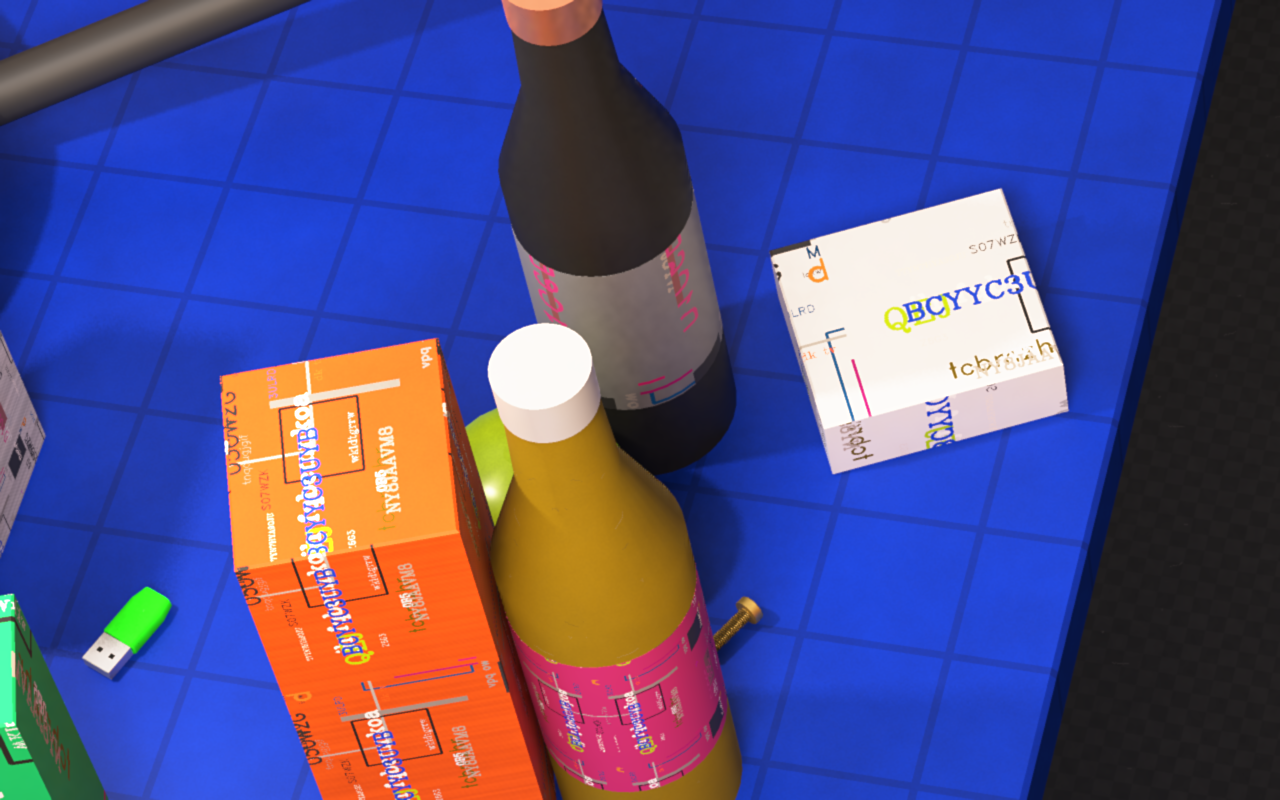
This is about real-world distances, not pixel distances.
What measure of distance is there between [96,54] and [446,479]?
1.217 feet

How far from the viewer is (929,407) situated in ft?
5.200

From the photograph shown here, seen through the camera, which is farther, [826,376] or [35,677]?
[826,376]

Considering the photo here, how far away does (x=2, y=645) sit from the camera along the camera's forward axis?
54.42 inches

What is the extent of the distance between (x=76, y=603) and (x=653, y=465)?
20.2 centimetres

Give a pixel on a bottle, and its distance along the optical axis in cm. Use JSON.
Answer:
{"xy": [603, 592], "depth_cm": 141.1}

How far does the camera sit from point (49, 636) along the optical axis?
1.611m

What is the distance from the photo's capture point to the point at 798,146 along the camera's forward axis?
5.532 ft

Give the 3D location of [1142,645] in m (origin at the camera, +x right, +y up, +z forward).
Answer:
(0.278, -0.136, 2.631)

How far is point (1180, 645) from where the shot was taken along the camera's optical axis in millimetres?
2628

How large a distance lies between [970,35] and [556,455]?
1.281 ft

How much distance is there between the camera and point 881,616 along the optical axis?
1.569 metres

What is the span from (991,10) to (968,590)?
0.808 ft

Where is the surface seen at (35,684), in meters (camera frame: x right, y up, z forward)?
(-0.178, -0.084, 1.404)

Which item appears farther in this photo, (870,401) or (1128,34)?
(1128,34)

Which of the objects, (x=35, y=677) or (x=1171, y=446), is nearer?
(x=35, y=677)

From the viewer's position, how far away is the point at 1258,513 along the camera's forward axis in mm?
2670

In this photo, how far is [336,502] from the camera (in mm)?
1379
